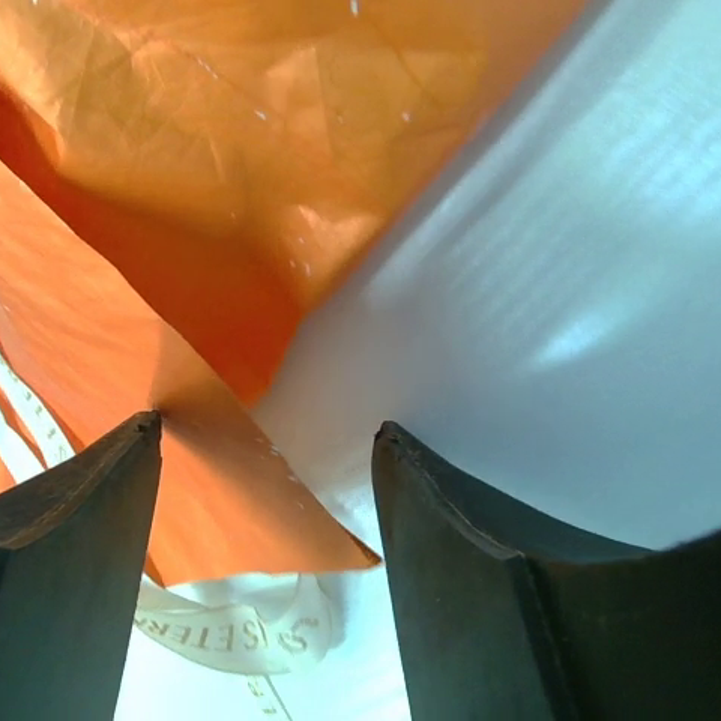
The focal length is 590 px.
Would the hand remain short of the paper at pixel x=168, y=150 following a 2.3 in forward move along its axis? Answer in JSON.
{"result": false}

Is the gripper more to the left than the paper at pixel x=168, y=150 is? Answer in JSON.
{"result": false}

